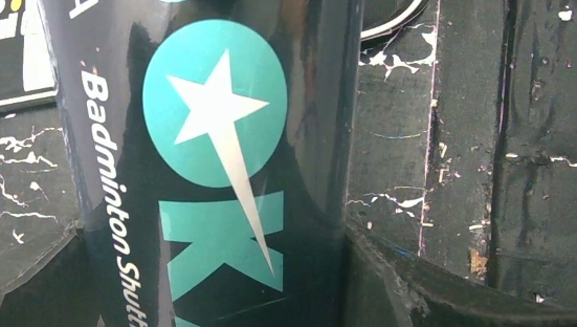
**Depth check: which is nearer the camera, the tube seen at (206, 145) or the surface at (558, 66)?**
the tube seen at (206, 145)

**Find the distance between the surface at (562, 93) and the camera. (Unit: mm) Write numbers in words.**
two hundred fifty-five millimetres

**What is the depth value of the surface at (373, 25), in mm? Write numbers in words.**
two hundred fifty-four millimetres

**Given 33 millimetres, is the surface at (189, 62) nearer the camera than that? (yes/no)**
no

**Tell me the distance between the tube seen at (206, 145) and the surface at (189, 62). (Unit: mm) Write numbers in words.**
fourteen millimetres

**distance from the surface at (562, 93) to the surface at (373, 25), in mm? Write numbers in words.**
one hundred three millimetres

**Estimate the camera's range to the surface at (120, 289). (Unit: mm) Write numbers in words.**
ninety-three millimetres

